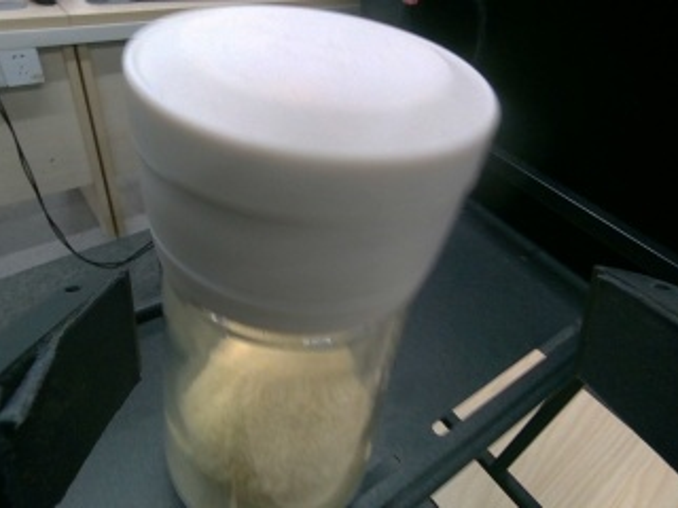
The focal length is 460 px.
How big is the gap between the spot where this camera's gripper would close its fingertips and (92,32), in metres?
1.516

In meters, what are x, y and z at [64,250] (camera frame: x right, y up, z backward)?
(-0.940, 0.011, -1.516)

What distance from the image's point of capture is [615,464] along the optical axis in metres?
0.500

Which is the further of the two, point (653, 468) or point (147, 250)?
point (147, 250)

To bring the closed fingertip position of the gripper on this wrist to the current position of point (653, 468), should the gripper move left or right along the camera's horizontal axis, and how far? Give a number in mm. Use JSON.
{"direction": "right", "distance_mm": 328}

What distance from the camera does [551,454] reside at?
500mm

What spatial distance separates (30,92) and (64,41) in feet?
0.580

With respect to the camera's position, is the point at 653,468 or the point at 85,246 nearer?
the point at 653,468

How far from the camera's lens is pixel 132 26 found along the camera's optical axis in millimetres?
1358

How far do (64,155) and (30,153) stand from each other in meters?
0.098

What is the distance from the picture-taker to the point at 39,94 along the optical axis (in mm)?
1277

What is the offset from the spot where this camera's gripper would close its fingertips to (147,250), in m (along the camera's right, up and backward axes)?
(-0.663, 0.019, -1.432)

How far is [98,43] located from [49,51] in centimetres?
13.5

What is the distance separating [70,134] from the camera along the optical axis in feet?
4.589

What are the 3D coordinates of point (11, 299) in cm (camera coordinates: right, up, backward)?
(-99.2, -13.8, -132.7)

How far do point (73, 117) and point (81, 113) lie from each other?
1.28 inches

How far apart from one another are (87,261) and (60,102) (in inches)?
19.86

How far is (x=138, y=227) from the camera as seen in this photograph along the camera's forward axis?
5.424ft

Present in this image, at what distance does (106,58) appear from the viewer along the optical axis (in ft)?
4.429

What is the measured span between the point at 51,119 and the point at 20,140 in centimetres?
11.0

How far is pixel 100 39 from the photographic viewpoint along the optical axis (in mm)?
1304

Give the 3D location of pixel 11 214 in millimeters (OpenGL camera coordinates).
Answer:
(-1198, 144, -1605)

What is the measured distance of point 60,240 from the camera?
60.66 inches
